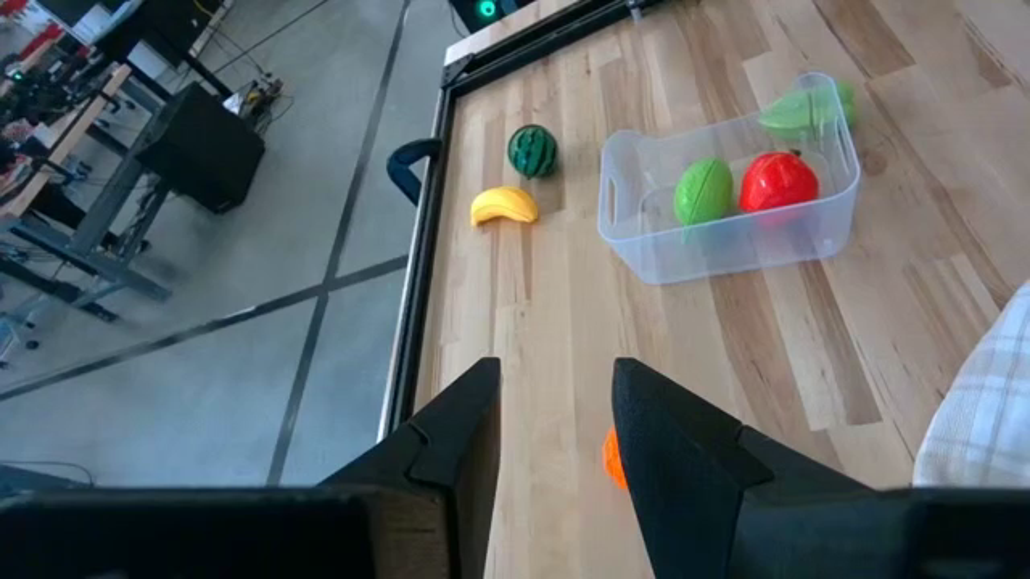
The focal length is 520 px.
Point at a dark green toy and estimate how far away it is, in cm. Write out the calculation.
Position in the image: (531, 143)
Edges: (531, 124), (531, 177)
Apparent size = 177 - 124 = 53 px
Physical size ~ 6.2 cm
Distance from the camera = focal length * physical size / apparent size = 520 * 6.2 / 53 = 60.8 cm
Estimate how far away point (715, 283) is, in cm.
46.2
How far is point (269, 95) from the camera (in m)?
3.714
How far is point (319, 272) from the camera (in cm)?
241.2
